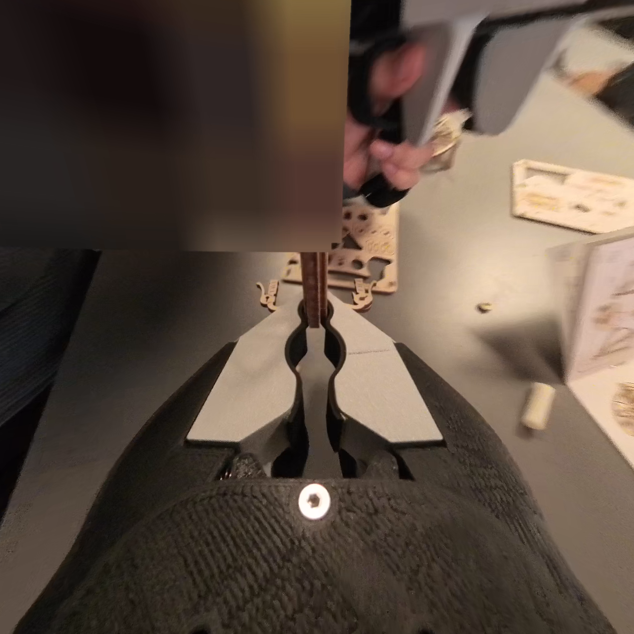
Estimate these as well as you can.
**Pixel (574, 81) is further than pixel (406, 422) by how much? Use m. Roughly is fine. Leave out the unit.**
0.34

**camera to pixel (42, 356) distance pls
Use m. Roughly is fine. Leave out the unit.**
0.21

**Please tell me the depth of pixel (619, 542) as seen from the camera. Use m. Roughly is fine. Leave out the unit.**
0.13

